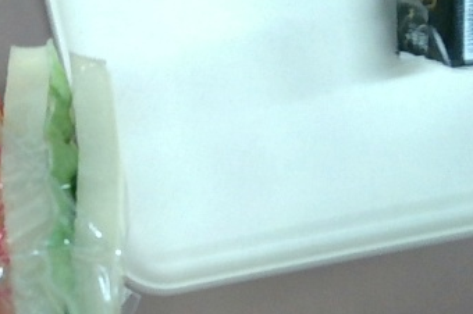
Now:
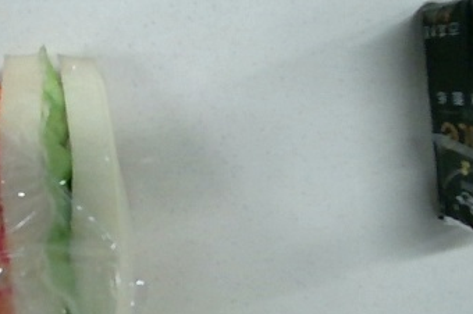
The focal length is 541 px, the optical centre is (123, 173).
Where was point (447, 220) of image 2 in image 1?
[401, 54]
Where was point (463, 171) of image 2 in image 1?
[410, 15]
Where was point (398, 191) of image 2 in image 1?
[372, 35]
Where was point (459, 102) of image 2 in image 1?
out of view
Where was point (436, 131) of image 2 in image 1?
out of view
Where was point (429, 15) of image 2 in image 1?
out of view
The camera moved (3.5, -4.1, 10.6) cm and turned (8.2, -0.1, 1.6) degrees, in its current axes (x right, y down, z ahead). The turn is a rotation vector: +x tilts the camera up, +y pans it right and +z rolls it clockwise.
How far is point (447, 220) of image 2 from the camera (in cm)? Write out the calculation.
Match in image 1: (401, 54)
Lens distortion: small
Without the rotation = (401, 54) rotated by (-8.2, 0.1, -1.6) degrees = (394, 126)
Parallax in y = 126 - 220 = -94 px
Pixels from centre = 126 - 173 = -47 px
Depth = (focal length × move down - pixels from centre × move ahead) / parallax = (541 × (-4.1) - (-47) × 10.6) / (-94) = (-2218.1 - (-498.2)) / (-94) = -1719.9 / (-94) = 18.3 cm
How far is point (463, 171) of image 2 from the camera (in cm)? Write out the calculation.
Match in image 1: (410, 15)
Lens distortion: small
Without the rotation = (410, 15) rotated by (-8.2, 0.1, -1.6) degrees = (399, 88)
Parallax in y = 88 - 171 = -83 px
Pixels from centre = 88 - 173 = -85 px
Depth = (focal length × move down - pixels from centre × move ahead) / parallax = (541 × (-4.1) - (-85) × 10.6) / (-83) = (-2218.1 - (-901)) / (-83) = -1317.1 / (-83) = 15.9 cm
